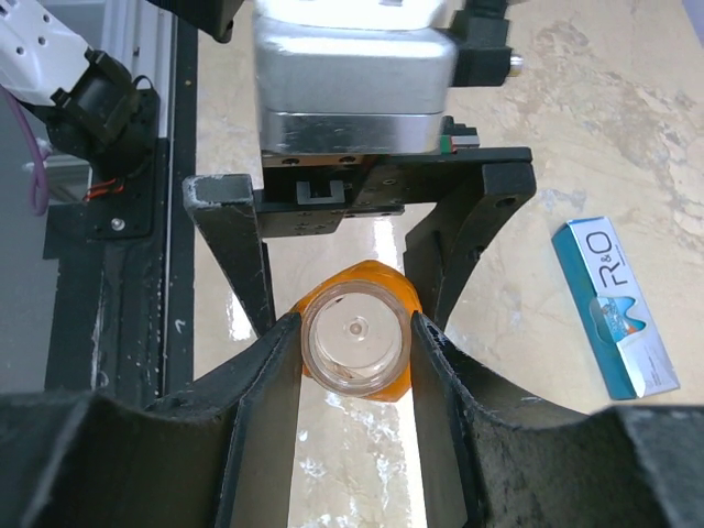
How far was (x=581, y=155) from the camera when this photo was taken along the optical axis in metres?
0.537

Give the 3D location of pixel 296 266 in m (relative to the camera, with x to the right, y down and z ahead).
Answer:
(-0.071, -0.004, 0.480)

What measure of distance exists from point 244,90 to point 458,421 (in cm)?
56.5

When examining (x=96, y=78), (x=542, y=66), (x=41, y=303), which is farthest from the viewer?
(x=542, y=66)

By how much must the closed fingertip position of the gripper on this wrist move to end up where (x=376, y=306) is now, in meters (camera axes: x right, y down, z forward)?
(0.007, -0.005, 0.005)

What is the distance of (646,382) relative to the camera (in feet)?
1.351

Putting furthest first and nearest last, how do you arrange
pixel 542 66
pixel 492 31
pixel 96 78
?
pixel 542 66 → pixel 96 78 → pixel 492 31

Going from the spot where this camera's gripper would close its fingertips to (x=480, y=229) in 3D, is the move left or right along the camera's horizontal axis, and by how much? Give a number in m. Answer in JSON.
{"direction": "right", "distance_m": 0.049}

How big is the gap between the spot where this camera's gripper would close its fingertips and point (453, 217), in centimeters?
6.2

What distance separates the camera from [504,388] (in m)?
0.083

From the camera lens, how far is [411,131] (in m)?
0.100

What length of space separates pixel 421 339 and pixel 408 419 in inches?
13.47

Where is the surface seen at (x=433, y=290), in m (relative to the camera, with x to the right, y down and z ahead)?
(0.034, 0.009, 0.199)

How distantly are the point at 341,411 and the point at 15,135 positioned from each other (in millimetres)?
506

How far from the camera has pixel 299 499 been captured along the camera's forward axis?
0.407 metres

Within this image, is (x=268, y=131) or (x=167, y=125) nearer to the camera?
(x=268, y=131)

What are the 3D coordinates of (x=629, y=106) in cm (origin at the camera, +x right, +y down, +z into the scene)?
(35.5, -21.7, 56.4)

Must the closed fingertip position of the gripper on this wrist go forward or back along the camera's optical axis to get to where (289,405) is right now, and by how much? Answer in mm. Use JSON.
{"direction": "back", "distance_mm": 35}

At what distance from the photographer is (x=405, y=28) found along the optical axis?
0.086 meters

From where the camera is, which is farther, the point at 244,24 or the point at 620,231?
the point at 244,24

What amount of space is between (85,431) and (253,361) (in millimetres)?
64

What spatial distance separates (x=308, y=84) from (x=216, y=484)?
0.244 ft

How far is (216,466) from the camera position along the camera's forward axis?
5.7cm

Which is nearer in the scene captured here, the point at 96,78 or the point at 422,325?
the point at 422,325

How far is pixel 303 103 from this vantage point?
0.300 feet

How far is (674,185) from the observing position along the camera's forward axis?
0.529 m
